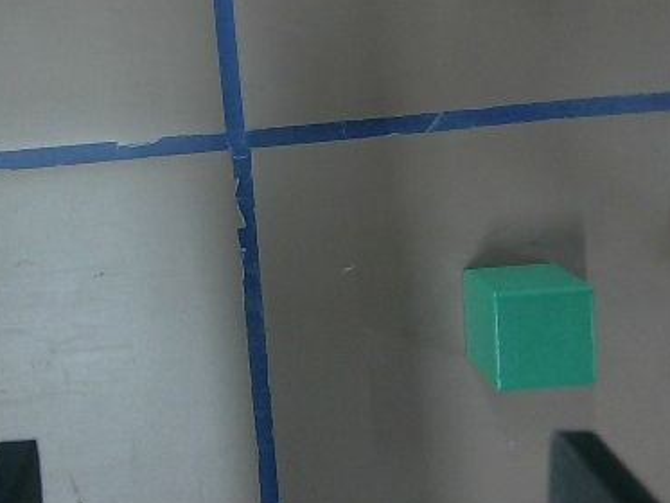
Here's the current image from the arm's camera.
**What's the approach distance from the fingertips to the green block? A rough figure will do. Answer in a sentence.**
The forward offset of the green block from the gripper's fingertips along the approach axis is 232 mm.

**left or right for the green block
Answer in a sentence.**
Aligning the TCP with the green block requires a shift to the right.

